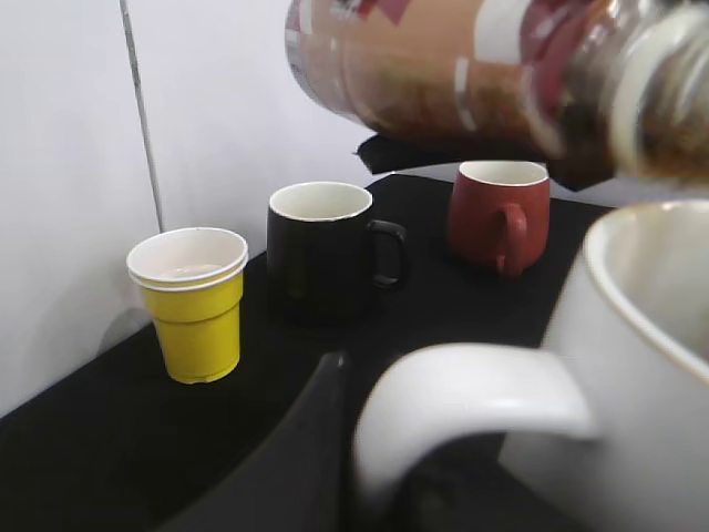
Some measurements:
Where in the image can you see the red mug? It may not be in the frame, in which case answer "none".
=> 499,217
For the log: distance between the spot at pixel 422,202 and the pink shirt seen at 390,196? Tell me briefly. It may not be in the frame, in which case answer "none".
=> none
